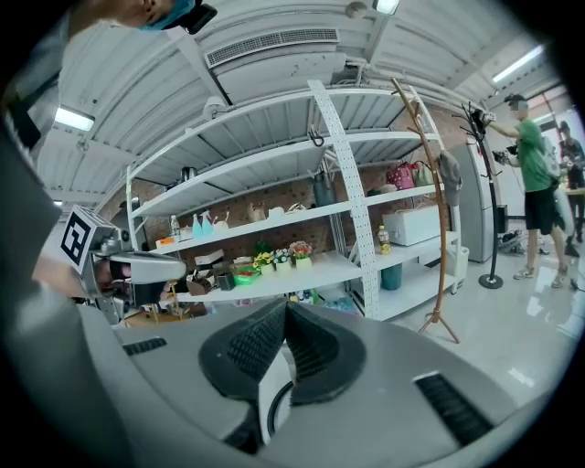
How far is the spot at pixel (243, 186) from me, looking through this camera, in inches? Roughly 50.7 inches from the viewpoint.
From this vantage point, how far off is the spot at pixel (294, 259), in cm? The spot at pixel (294, 259) sits about 121.0 centimetres away.
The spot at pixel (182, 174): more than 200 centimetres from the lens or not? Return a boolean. false
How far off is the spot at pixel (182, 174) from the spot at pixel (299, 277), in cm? Around 122.6 centimetres, point to point.
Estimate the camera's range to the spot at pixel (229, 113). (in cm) 75.1 centimetres or so.
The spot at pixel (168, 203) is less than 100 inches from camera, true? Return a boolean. true
